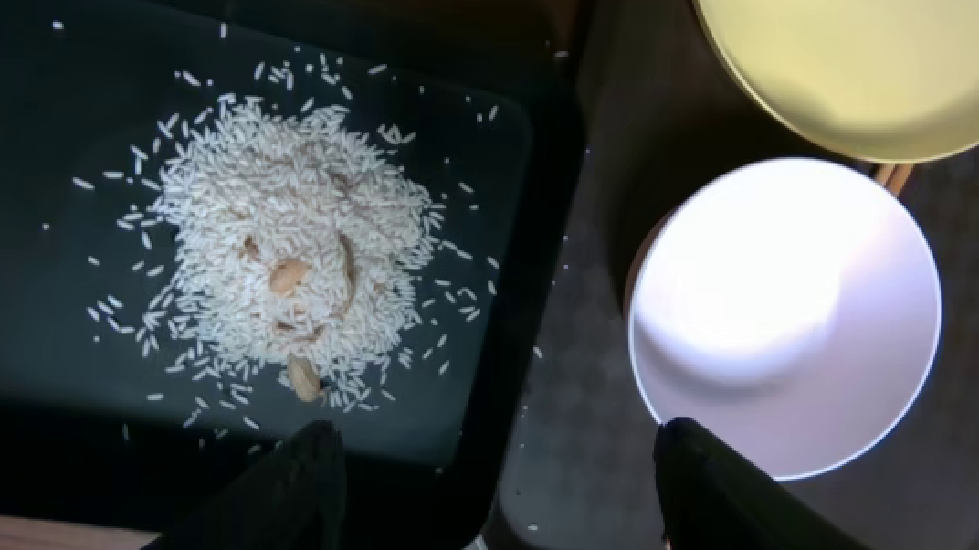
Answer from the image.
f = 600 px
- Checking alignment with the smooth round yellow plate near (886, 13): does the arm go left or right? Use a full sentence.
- Horizontally, the smooth round yellow plate near (886, 13) is offset from the gripper to the right.
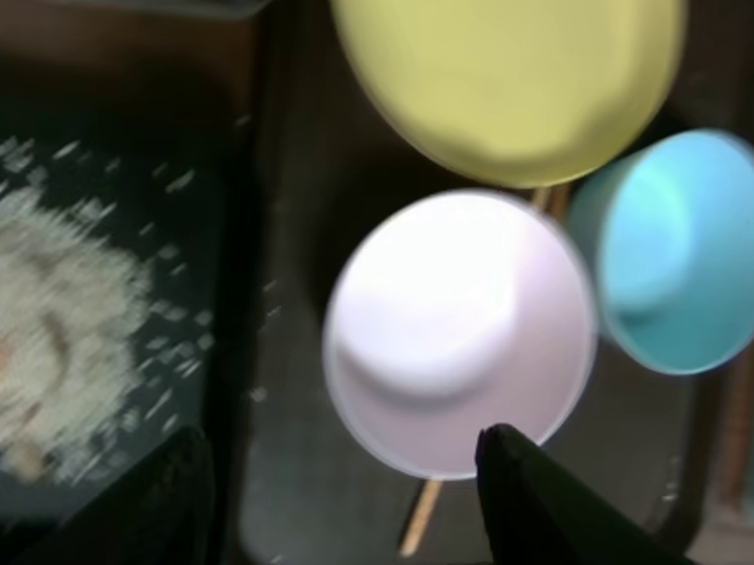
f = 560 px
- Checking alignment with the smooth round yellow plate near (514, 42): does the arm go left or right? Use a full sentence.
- Horizontally, the smooth round yellow plate near (514, 42) is offset from the gripper to the right.
